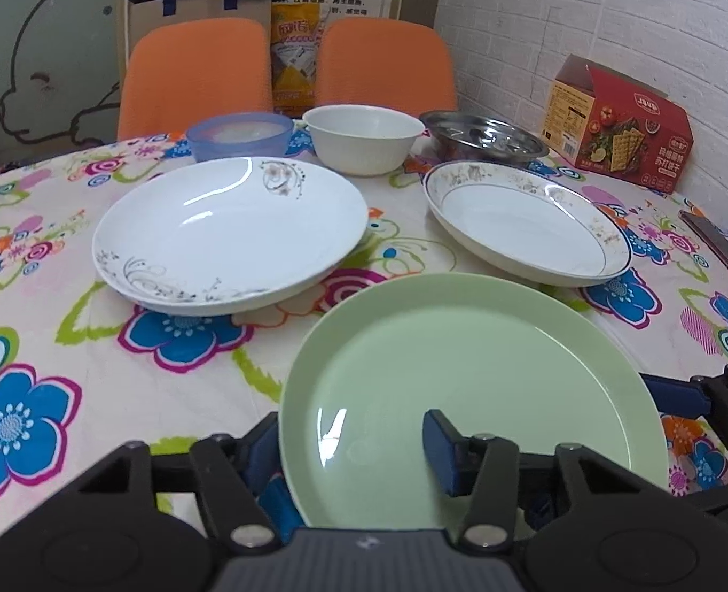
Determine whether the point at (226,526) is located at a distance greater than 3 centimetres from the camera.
Yes.
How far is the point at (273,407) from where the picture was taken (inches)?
Around 6.7 inches.
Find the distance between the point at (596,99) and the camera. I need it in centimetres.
Around 42.0 centimetres.
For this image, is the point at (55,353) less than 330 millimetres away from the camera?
Yes.
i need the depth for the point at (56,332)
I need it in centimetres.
Around 18.4 centimetres.
